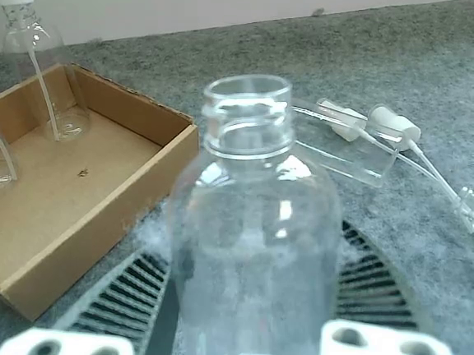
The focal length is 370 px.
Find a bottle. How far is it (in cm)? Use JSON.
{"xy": [35, 51], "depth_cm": 25.7}
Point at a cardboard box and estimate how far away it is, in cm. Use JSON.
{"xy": [26, 242], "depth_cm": 24.1}
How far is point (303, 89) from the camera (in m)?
0.348
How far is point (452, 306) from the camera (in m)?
0.205
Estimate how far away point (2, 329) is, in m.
0.205
